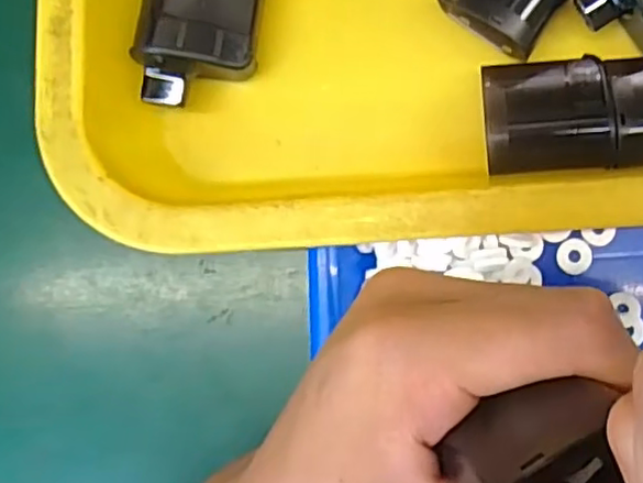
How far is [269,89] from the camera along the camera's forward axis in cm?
25.0

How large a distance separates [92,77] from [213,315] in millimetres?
100

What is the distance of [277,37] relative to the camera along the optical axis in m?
0.249

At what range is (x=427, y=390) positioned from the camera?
135 mm

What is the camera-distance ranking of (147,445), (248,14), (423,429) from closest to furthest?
(423,429) → (248,14) → (147,445)

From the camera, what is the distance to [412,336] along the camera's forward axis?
0.455 feet

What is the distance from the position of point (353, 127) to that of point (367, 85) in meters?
0.016

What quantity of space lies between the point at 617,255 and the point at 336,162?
11.2cm

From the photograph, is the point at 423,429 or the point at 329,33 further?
the point at 329,33

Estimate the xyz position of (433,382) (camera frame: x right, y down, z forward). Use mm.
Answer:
(22, 27, 135)

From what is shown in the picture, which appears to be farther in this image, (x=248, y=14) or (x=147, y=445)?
(x=147, y=445)

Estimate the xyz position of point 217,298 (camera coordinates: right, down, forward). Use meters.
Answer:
(-0.038, 0.021, 0.288)

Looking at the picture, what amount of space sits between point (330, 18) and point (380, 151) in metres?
0.051

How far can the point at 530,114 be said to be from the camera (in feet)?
0.726

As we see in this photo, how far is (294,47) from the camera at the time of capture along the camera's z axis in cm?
24.9

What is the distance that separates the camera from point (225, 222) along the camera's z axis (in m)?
0.219

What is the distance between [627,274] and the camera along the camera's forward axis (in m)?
0.245

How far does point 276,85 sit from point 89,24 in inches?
2.32

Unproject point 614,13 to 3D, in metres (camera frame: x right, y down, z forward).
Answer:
(0.096, -0.076, 0.207)

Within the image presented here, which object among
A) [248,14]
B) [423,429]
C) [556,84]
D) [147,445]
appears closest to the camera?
[423,429]

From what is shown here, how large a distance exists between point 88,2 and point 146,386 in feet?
0.478

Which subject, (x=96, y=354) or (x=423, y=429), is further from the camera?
(x=96, y=354)

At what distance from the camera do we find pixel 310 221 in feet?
0.699
